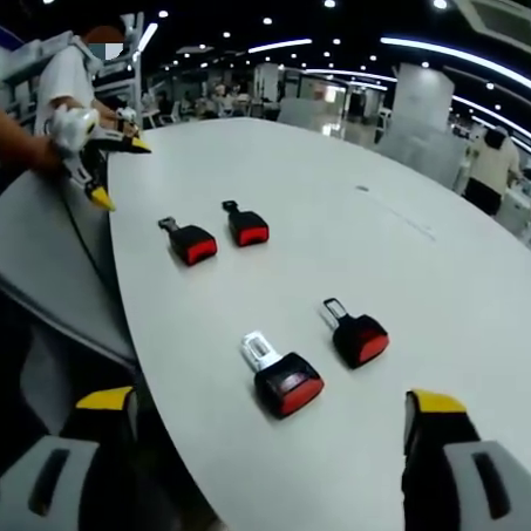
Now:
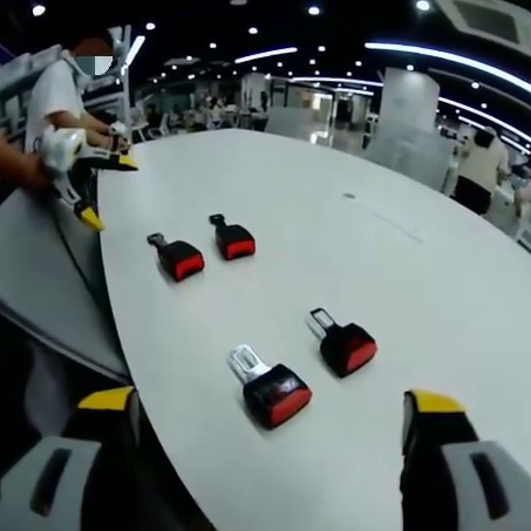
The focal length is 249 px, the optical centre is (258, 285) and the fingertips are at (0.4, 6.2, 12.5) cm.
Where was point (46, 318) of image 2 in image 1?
[51, 299]
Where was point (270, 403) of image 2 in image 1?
[282, 392]
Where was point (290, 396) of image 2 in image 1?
[301, 386]
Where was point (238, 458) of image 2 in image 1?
[247, 449]
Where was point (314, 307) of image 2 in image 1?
[327, 297]
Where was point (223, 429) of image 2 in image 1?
[232, 418]
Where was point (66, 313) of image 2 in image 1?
[72, 295]
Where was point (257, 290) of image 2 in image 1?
[269, 277]
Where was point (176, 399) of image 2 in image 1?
[185, 385]
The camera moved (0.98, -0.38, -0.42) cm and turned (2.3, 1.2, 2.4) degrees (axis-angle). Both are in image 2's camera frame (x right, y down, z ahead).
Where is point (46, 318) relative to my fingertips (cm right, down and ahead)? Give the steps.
Same point in image 1: (51, 299)
Lens distortion: too large to triangulate
Depth by eye ≈ 19.1 cm
Right of the camera ≈ -22.6 cm
Down from the camera ≈ 3.5 cm
From the fingertips = (right, down, depth) - fingertips = (-22.6, 3.5, 19.1) - (0.4, 6.2, 12.5) = (-23.0, -2.7, 6.6) cm
Would the fingertips close on that exact spot? no
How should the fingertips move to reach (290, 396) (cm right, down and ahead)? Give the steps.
Same point in image 1: (301, 386)
Lens distortion: too large to triangulate
Depth by eye ≈ 20.0 cm
Right of the camera ≈ 2.8 cm
Down from the camera ≈ 9.7 cm
From the fingertips = (right, down, depth) - fingertips = (2.8, 9.7, 20.0) - (0.4, 6.2, 12.5) = (2.4, 3.5, 7.5) cm
Would the fingertips close on that exact spot? no
